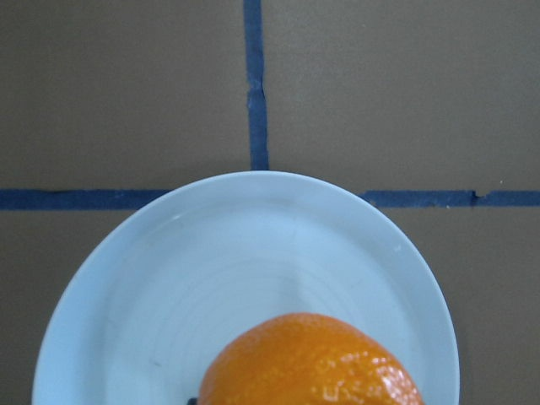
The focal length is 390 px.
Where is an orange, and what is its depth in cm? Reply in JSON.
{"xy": [299, 359], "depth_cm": 14.6}
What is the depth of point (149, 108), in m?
0.194
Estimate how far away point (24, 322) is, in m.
0.174
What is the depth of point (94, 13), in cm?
19.3
